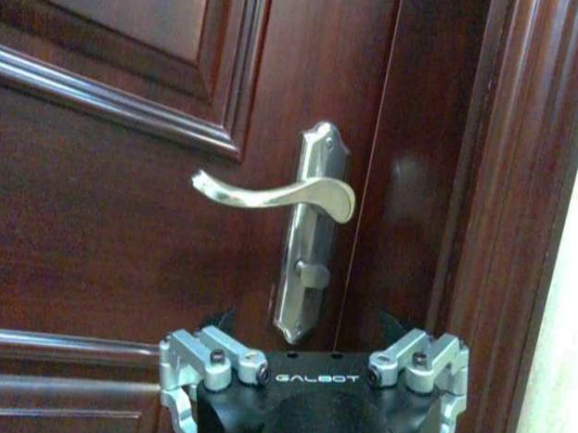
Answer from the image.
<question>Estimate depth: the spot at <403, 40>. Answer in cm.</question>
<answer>27.1 cm.</answer>
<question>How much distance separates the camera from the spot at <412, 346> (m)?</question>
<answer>Somewhere near 0.140 m.</answer>
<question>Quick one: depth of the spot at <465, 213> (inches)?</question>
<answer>Depth: 7.6 in.</answer>
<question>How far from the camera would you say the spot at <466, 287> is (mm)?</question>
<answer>About 193 mm.</answer>
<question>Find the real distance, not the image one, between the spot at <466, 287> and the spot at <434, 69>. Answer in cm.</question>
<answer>Estimated: 12.6 cm.</answer>
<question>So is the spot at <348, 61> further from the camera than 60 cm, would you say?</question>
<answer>No</answer>
